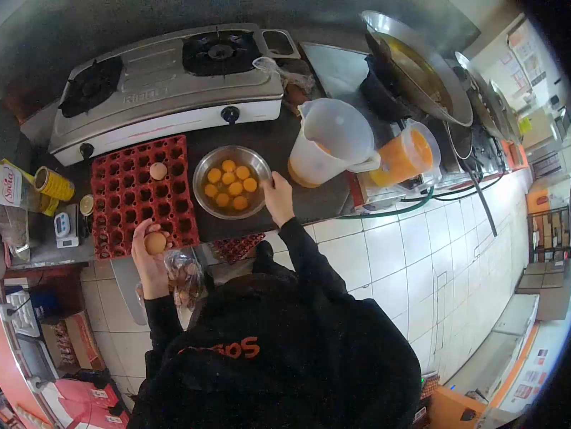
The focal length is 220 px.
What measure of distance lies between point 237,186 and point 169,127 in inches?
8.98

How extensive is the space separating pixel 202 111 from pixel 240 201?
24.4 centimetres

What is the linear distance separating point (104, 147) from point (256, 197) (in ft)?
1.409

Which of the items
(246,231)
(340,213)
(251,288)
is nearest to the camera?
(251,288)

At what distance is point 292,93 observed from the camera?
60.4 cm

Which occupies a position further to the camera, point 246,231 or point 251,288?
point 246,231

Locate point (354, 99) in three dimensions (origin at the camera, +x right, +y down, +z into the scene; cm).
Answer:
(27.4, -42.7, 72.3)

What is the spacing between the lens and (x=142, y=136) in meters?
0.431

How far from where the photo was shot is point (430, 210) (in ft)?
5.924

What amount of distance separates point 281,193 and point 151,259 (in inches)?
11.55

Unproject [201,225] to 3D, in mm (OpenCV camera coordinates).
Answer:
(-507, 69, 1268)

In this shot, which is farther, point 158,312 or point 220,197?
point 220,197

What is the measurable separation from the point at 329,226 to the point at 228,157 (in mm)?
1113

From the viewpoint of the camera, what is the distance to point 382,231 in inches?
63.52

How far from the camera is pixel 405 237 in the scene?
166.3cm

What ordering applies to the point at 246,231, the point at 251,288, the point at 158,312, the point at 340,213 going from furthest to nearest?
the point at 246,231 → the point at 340,213 → the point at 251,288 → the point at 158,312

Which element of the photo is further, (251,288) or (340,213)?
(340,213)

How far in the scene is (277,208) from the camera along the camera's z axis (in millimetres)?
459

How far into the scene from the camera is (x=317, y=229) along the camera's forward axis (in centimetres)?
149.6

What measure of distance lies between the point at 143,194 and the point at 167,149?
12.8 centimetres

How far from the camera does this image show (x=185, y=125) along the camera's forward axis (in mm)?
461

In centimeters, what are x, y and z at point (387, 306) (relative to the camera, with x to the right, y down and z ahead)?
(84.0, 71.9, 151.7)

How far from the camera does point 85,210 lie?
41.9 cm
